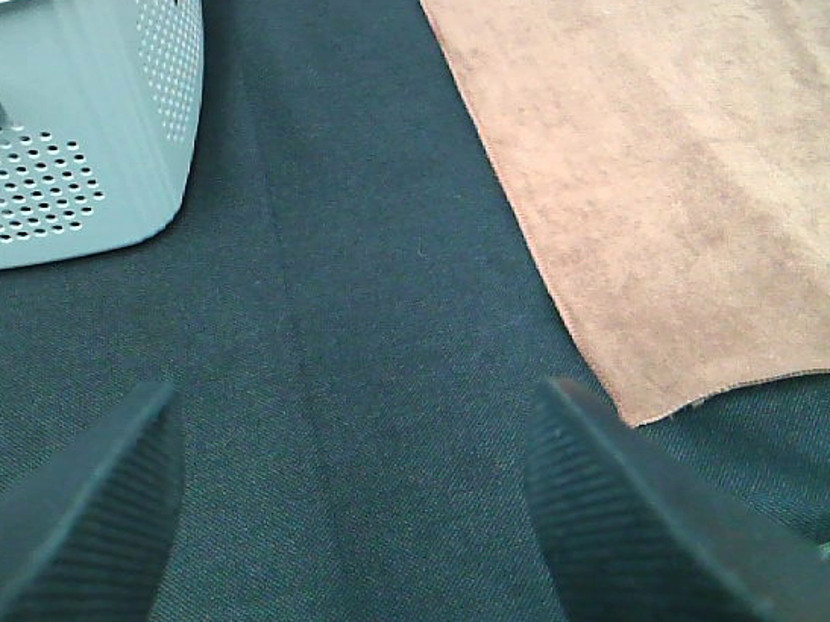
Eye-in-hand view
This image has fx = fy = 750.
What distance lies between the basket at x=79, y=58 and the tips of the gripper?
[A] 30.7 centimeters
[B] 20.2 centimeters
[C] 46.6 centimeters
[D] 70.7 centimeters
A
